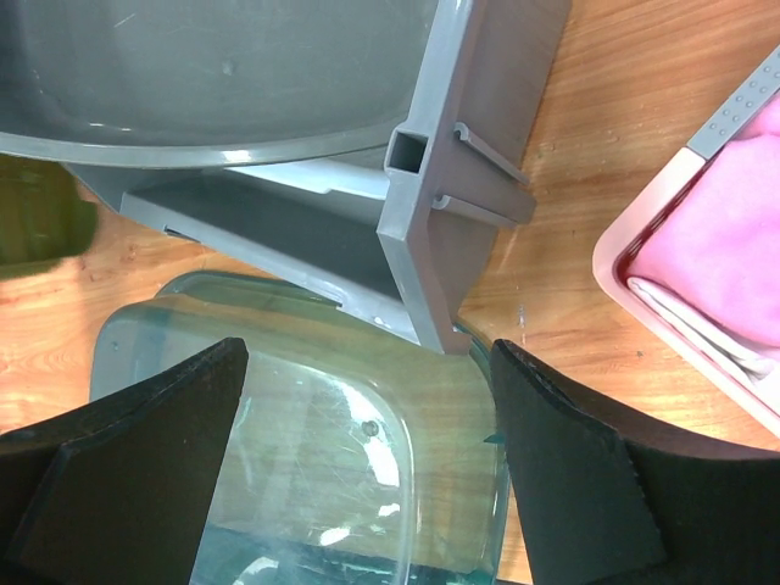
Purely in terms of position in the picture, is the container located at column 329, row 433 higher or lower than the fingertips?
Lower.

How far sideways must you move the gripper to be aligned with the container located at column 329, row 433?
Left by 4.0 cm.

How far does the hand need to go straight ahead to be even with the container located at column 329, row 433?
7.8 cm.

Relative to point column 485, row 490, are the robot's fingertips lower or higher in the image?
Higher.

